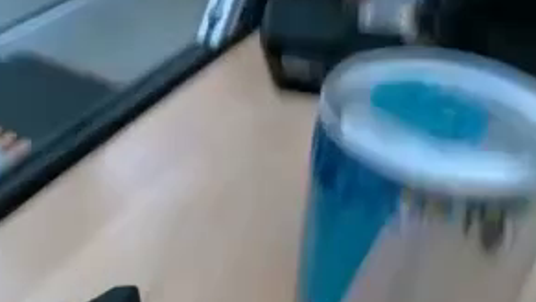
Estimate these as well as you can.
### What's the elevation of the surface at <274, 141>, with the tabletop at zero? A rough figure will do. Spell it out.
zero inches

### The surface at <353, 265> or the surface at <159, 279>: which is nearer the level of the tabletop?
the surface at <159, 279>

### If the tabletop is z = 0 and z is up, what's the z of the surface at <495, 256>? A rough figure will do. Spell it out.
four inches

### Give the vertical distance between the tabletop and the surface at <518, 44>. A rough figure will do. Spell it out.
four inches

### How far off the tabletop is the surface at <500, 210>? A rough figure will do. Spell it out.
five inches

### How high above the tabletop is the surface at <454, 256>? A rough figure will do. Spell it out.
four inches

